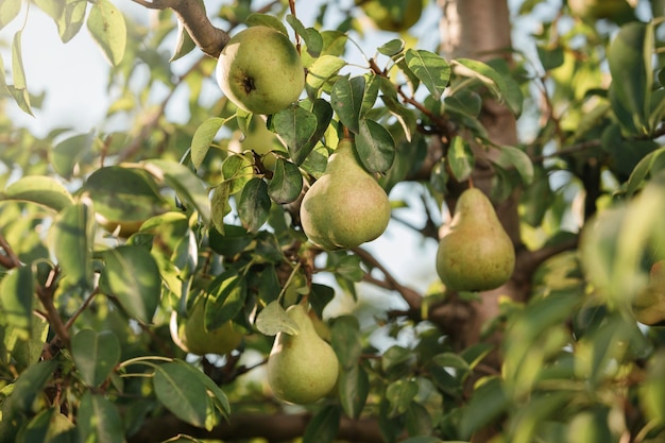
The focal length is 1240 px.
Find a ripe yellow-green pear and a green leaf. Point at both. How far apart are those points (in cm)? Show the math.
Ripe yellow-green pear: pixel (344, 204), depth ~ 98.9 cm
Green leaf: pixel (632, 70), depth ~ 81.5 cm
Difference across the image ~ 20.6 cm
Depth difference = 98.9 - 81.5 = 17.4 cm
Total distance = sqrt(difference across the image**2 + depth difference**2) = sqrt(20.6**2 + 17.4**2) = 27.0 cm
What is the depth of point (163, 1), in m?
0.941
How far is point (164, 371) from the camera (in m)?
0.908
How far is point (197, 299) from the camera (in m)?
1.143
